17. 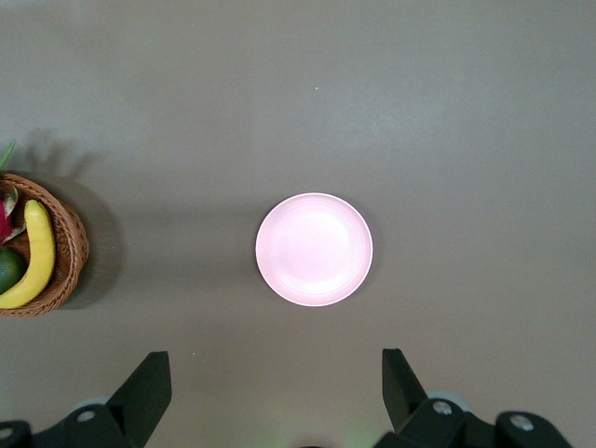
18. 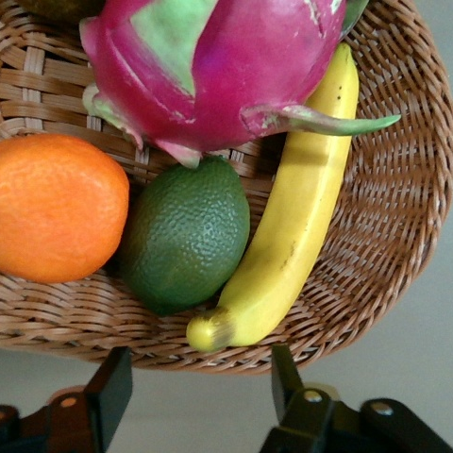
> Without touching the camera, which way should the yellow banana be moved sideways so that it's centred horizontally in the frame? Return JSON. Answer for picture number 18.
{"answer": "left"}
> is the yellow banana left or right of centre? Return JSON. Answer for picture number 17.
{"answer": "left"}
